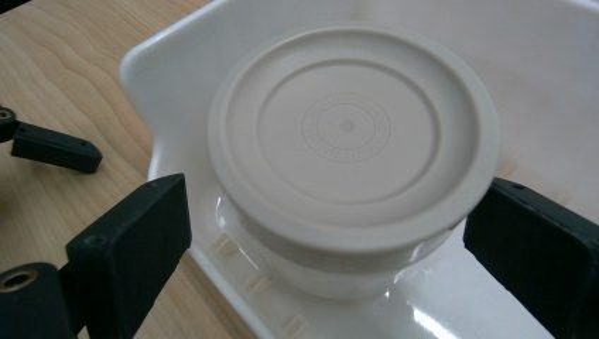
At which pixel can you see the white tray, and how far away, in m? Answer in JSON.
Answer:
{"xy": [565, 91], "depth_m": 0.116}

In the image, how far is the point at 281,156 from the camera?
0.284 ft

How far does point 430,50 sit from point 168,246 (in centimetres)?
9.6

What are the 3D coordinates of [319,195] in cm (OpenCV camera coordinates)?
(0.5, 0.7, 8.0)

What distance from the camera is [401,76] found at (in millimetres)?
97

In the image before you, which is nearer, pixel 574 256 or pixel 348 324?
pixel 574 256

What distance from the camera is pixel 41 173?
19.4 cm

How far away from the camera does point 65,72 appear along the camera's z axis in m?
0.24

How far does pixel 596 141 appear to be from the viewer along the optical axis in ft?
0.39

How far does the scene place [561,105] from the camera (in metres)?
0.12

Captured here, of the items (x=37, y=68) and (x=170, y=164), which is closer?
(x=170, y=164)

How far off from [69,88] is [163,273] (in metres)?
0.23

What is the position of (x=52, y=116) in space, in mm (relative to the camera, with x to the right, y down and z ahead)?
(-176, -38, 218)

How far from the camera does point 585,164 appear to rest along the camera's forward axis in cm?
12.6

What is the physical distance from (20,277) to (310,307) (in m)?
0.11

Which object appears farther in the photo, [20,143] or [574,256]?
[20,143]

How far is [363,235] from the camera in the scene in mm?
70

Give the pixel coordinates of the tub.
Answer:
(349, 151)

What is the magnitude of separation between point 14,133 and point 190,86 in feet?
0.37
